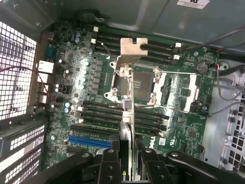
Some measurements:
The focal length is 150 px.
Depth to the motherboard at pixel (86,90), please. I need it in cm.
It's about 27.0 cm away.
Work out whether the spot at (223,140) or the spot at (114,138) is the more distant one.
The spot at (223,140) is more distant.
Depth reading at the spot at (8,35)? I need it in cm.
It's 17.2 cm away.
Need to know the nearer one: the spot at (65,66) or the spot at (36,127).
The spot at (36,127) is nearer.
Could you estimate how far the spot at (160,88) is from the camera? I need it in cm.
The spot at (160,88) sits about 26.4 cm away.
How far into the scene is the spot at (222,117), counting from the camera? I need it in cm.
Its depth is about 29.6 cm.
